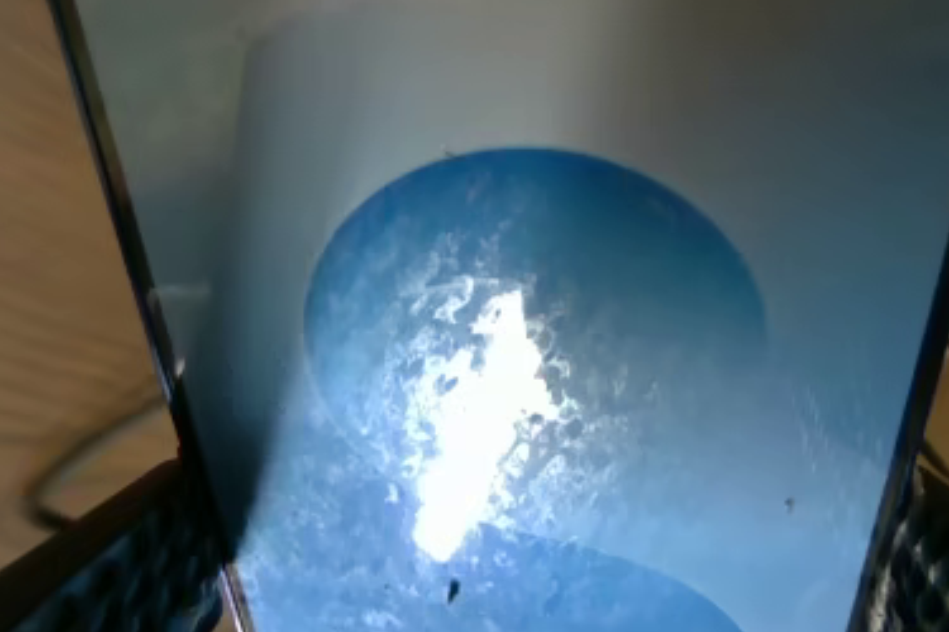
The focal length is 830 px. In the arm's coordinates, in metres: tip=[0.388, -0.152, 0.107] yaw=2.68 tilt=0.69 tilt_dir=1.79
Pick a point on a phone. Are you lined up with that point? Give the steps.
Phone: at (542, 44)
Going straight down, the gripper lands at: (544, 514)
Error right in the image: about 0.011 m
Error up in the image: about 0.051 m
Image right, in the arm's axes = (cos(yaw), sin(yaw)) = (cos(2.68), sin(2.68)) = (-0.895, 0.445)
Image up, in the arm's axes = (-sin(yaw), cos(yaw)) = (-0.445, -0.895)
Move = error right * image right + error up * image up = 0.011 * (-0.895, 0.445) + 0.051 * (-0.445, -0.895) = (-0.033, -0.041) m
Goal = tip + move = (0.388, -0.152) + (-0.033, -0.041) = (0.355, -0.193) m
Length of the move = sqrt((-0.033)^2 + (-0.041)^2) = 0.053 m
Lined up (within 0.02 m)? 0.053 >= 0.02, so no
